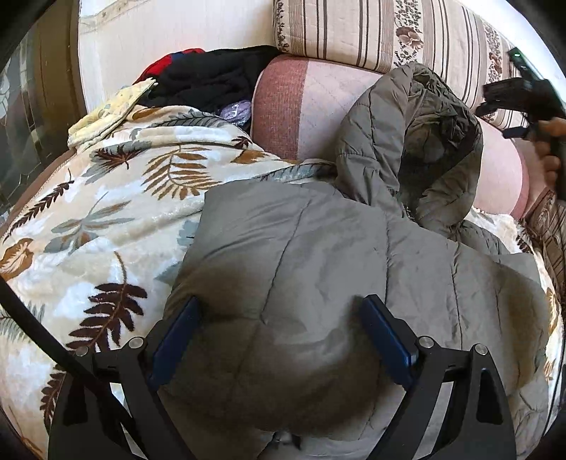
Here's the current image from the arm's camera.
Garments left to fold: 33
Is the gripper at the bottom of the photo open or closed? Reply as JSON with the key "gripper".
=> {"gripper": "open"}
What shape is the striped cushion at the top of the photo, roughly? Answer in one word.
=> Cylindrical
If I'm looking through this camera, how far away is the pink bolster at pixel <303, 105> in centimeters?
=> Roughly 34.3 centimetres.
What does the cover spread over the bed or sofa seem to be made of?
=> It seems to be made of soft fabric.
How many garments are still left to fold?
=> 33 garments
Is it the case that the grey-green quilted hooded jacket at pixel <317, 269> is closer to the camera than the leaf-print blanket at pixel <107, 219>? Return a boolean.
=> True
